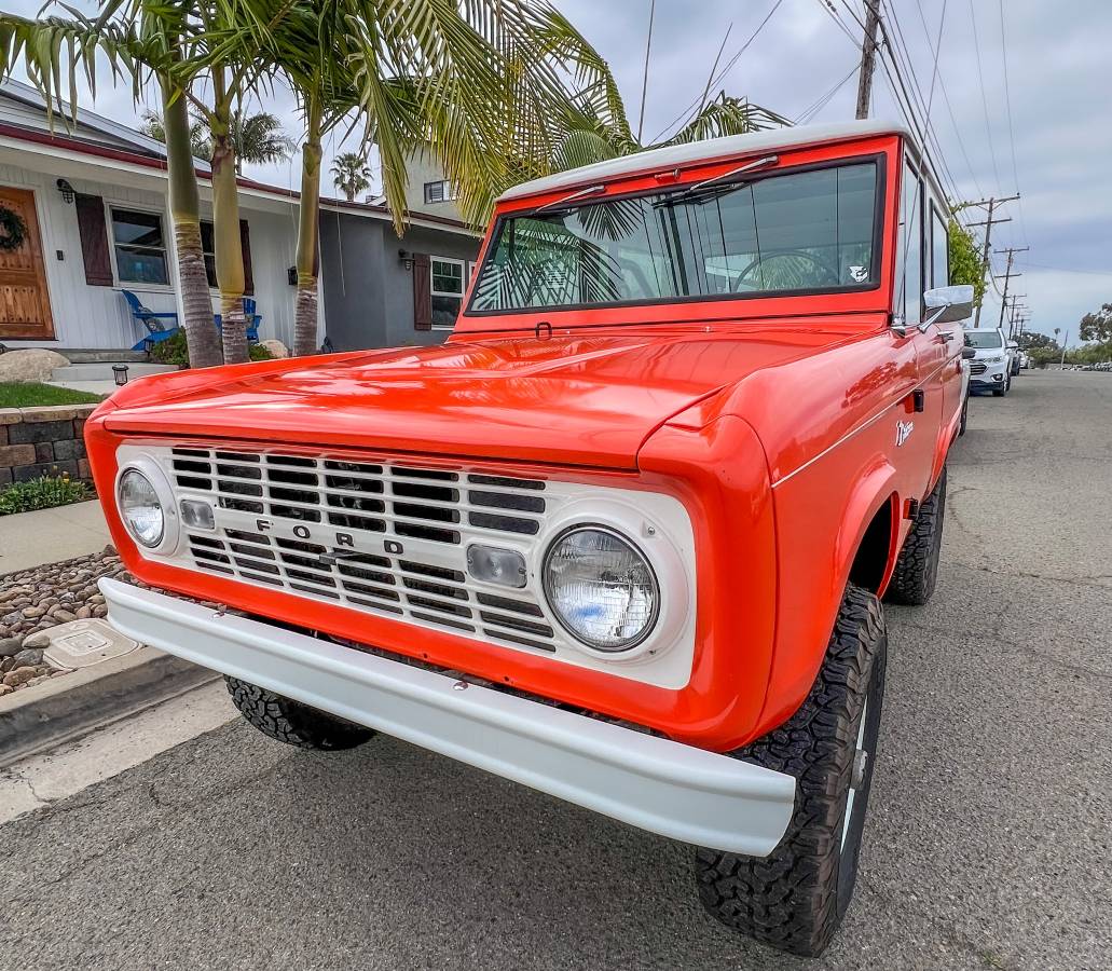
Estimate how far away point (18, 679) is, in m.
2.77
